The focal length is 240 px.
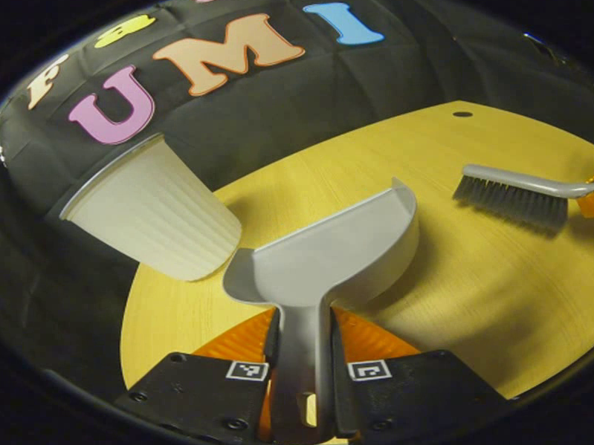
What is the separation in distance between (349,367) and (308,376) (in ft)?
0.10

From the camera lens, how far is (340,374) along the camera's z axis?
0.07m

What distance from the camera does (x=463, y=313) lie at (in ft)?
0.50

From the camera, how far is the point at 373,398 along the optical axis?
0.05 meters

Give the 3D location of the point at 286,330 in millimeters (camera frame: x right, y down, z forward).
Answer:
(-6, 66, 115)

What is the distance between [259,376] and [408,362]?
0.06m

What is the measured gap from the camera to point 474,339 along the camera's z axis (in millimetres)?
129

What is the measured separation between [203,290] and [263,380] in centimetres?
31.8

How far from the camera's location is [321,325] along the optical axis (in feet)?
0.36

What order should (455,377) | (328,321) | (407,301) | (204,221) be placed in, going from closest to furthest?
(455,377) → (328,321) → (407,301) → (204,221)

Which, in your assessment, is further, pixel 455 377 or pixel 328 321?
pixel 328 321

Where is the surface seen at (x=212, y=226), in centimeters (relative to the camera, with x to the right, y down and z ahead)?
(-12.6, 0.6, 33.7)

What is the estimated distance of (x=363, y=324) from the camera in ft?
0.36

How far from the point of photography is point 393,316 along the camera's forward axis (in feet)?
0.61

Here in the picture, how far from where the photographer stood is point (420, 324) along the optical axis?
166 mm

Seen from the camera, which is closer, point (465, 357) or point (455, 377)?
point (455, 377)

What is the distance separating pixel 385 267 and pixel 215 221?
0.884 feet
